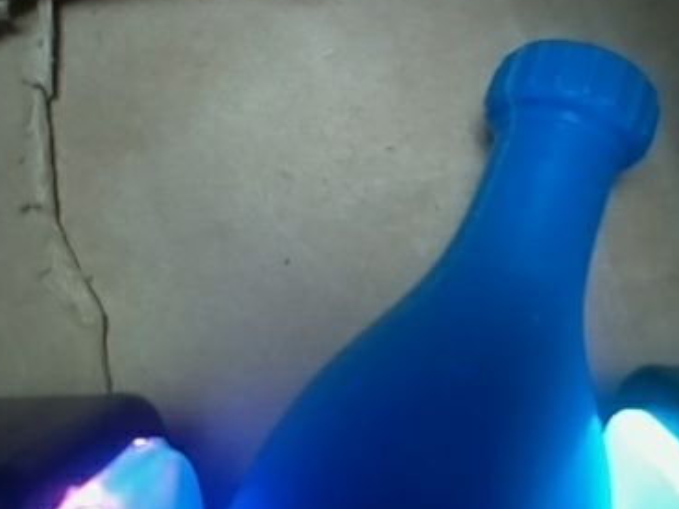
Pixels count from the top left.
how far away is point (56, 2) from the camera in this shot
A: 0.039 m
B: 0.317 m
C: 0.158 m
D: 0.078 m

D

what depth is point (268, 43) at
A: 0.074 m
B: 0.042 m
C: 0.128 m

A

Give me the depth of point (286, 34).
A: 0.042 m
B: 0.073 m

B

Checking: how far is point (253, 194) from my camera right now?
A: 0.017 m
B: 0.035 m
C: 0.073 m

C

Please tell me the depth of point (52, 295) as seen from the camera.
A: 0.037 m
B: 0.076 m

B

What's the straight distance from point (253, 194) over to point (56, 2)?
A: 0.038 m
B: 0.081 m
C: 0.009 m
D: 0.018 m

A

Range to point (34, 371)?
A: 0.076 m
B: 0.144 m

A

